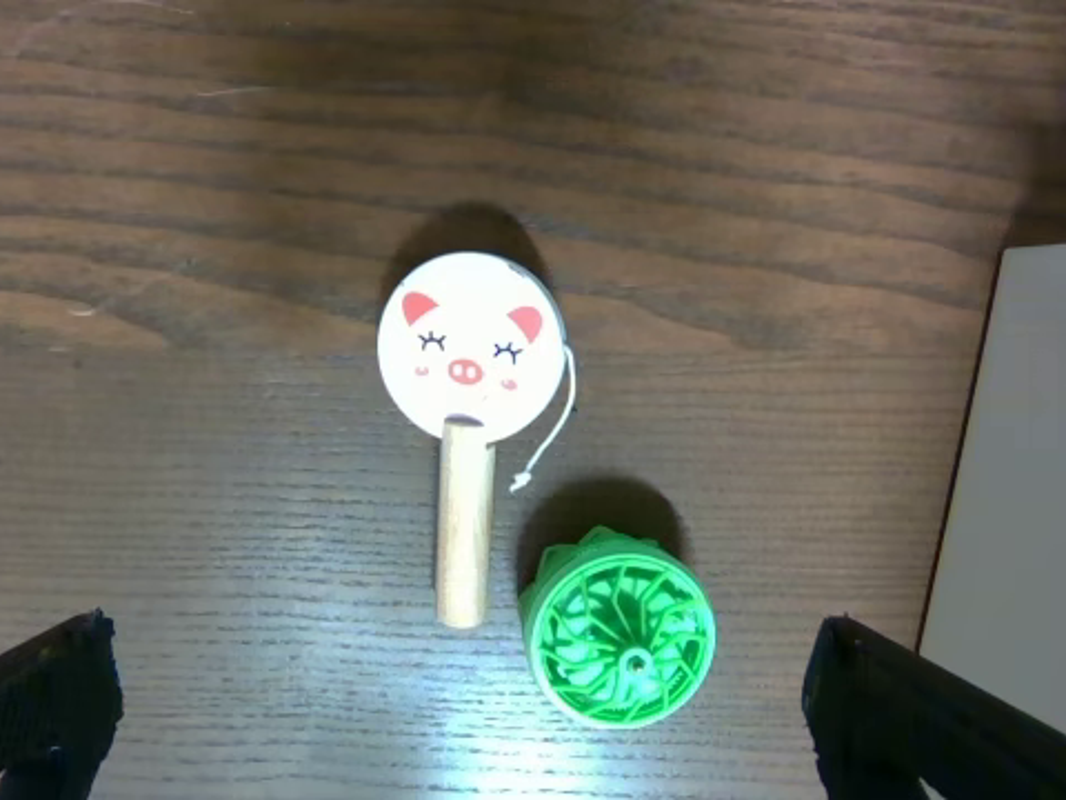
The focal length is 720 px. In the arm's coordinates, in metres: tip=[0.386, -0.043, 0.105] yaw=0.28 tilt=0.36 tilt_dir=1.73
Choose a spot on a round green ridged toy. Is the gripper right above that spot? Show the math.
Round green ridged toy: at (616, 612)
Spot straight below the gripper: (429, 476)
Offset right in the image ≈ 0.049 m
Offset up in the image ≈ -0.031 m
Image right, in the arm's axes = (cos(yaw), sin(yaw)) = (cos(0.28), sin(0.28)) = (0.961, 0.276)
Image up, in the arm's axes = (-sin(yaw), cos(yaw)) = (-0.276, 0.961)
Move = offset right * image right + offset up * image up = 0.049 * (0.961, 0.276) + (-0.031) * (-0.276, 0.961) = (0.056, -0.016) m
Goal = tip + move = (0.386, -0.043) + (0.056, -0.016) = (0.442, -0.059) m
Distance to move = sqrt(0.056^2 + (-0.016)^2) = 0.058 m
Lined up (within 0.02 m)? 0.058 >= 0.02, so no
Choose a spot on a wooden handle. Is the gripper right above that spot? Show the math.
Wooden handle: at (469, 454)
Spot straight below the gripper: (429, 476)
Offset right in the image ≈ 0.010 m
Offset up in the image ≈ 0.011 m
Image right, in the arm's axes = (cos(yaw), sin(yaw)) = (cos(0.28), sin(0.28)) = (0.961, 0.276)
Image up, in the arm's axes = (-sin(yaw), cos(yaw)) = (-0.276, 0.961)
Move = offset right * image right + offset up * image up = 0.010 * (0.961, 0.276) + 0.011 * (-0.276, 0.961) = (0.007, 0.013) m
Goal = tip + move = (0.386, -0.043) + (0.007, 0.013) = (0.393, -0.030) m
Distance to move = sqrt(0.007^2 + 0.013^2) = 0.015 m
Lined up (within 0.02 m)? 0.015 < 0.02, so yes
